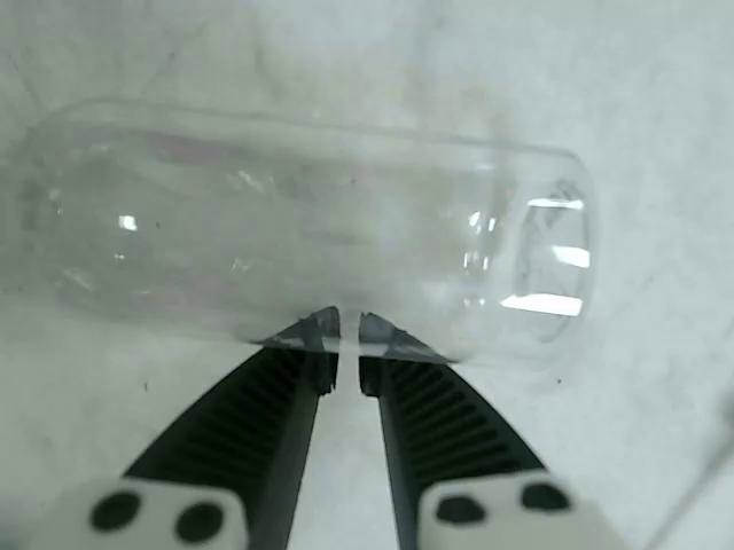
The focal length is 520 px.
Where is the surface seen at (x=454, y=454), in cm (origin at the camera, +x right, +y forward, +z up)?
(1.4, 9.0, -3.1)

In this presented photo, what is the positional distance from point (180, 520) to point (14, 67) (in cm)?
9.9

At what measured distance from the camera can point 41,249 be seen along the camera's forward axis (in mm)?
119

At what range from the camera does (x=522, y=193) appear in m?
0.118

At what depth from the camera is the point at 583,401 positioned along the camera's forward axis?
0.451 ft

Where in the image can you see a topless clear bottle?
[311,224]

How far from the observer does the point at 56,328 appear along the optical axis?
12.7cm

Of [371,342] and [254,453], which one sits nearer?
[254,453]

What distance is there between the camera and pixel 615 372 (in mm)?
135

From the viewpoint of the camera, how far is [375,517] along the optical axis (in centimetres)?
14.8

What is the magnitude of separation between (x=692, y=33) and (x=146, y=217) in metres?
0.125

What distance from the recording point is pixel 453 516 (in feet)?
0.236

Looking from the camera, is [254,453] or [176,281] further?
[176,281]

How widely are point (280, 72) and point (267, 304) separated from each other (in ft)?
0.174

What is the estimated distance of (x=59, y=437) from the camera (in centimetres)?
13.7

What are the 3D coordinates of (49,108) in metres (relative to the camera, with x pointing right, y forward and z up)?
(-0.069, 0.110, 0.036)

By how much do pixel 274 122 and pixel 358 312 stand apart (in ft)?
0.156
